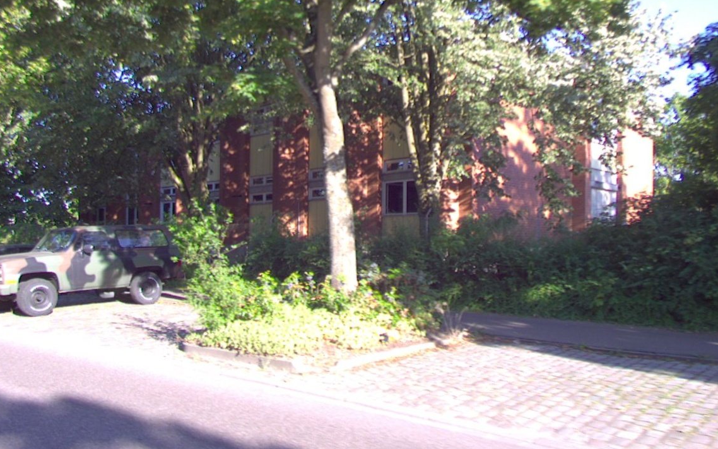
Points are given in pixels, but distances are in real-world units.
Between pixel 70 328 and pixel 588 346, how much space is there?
9.19 meters

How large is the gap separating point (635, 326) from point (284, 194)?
21560mm

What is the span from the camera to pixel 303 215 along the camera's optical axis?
30.6 metres

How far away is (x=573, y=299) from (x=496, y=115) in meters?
7.79

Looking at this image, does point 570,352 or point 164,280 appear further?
point 164,280

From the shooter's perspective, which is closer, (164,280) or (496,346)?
(496,346)

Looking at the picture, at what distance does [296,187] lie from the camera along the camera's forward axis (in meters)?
30.8

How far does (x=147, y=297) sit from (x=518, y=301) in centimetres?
889

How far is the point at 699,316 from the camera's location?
10831mm

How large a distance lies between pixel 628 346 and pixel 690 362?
1212 mm

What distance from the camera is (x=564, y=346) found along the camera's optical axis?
31.4ft

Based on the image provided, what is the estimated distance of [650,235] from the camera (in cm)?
1139

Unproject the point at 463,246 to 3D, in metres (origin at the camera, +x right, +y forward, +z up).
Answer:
(2.29, 13.99, -0.47)

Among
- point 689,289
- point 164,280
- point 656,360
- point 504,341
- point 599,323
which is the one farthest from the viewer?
point 164,280

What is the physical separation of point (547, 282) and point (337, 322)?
5.49 metres

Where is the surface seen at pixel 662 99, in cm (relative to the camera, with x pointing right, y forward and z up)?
(844, 1797, 339)

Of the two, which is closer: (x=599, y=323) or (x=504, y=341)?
(x=504, y=341)

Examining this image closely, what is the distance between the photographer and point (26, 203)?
1359 inches

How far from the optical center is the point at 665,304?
36.9 ft

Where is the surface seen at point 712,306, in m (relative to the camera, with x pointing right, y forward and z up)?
(5.98, 10.88, -1.36)

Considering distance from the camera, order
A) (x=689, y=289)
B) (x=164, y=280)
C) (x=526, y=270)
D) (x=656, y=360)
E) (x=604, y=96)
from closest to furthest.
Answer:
(x=656, y=360), (x=689, y=289), (x=526, y=270), (x=164, y=280), (x=604, y=96)

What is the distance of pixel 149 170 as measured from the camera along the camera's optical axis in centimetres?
3279

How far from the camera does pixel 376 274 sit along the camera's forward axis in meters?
10.3
